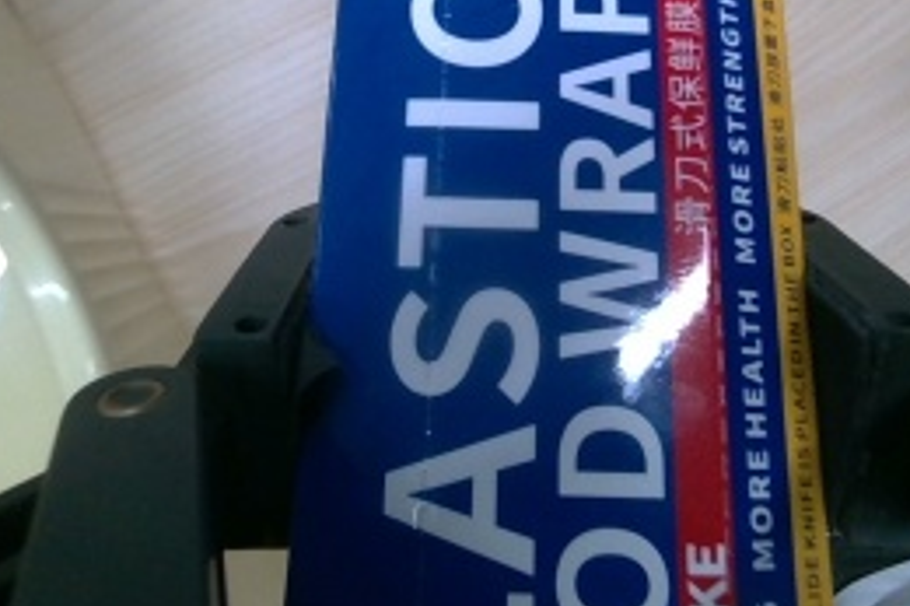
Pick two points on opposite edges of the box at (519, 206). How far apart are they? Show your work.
Real span ≈ 5.4 cm
Endpoints: (320, 206), (799, 206)
Span in the image = 799 − 320 = 479 px
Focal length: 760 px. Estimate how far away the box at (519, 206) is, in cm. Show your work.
Depth = focal length × real span / span in the image = 760 × 5.4 / 479 = 8.6 cm
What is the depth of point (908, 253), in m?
0.366
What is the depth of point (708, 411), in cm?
7.9
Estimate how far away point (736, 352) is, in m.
0.081
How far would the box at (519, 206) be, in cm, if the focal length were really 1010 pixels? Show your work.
Depth = focal length × real span / span in the image = 1010 × 5.4 / 479 = 11.4 cm
